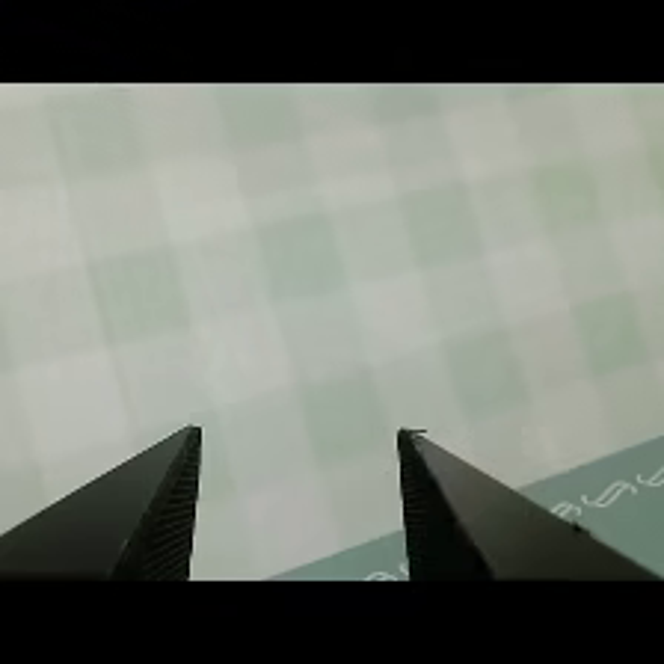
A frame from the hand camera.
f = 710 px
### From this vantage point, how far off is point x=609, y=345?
0.383 m from the camera.

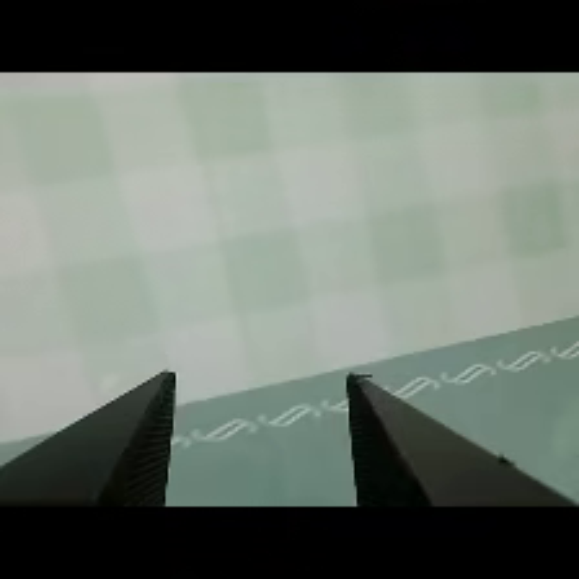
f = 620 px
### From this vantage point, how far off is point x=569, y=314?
0.358 m from the camera.

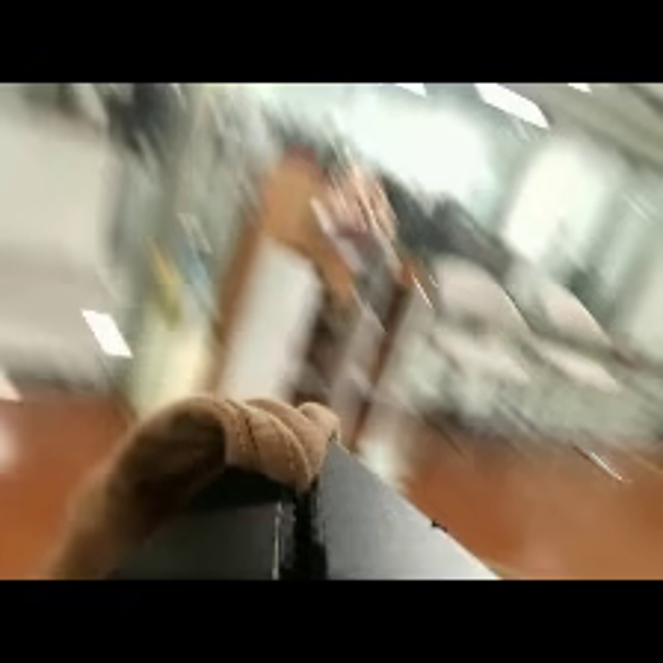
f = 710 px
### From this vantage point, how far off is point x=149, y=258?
1.370 m from the camera.

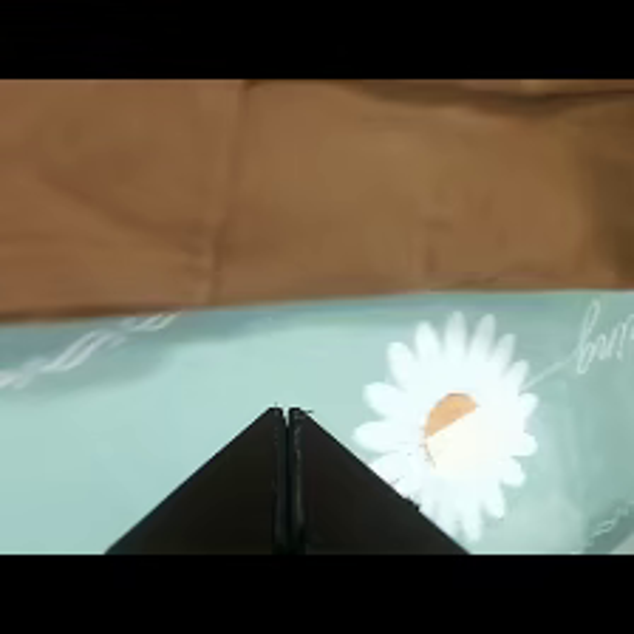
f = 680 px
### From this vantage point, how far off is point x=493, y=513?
0.365 m from the camera.

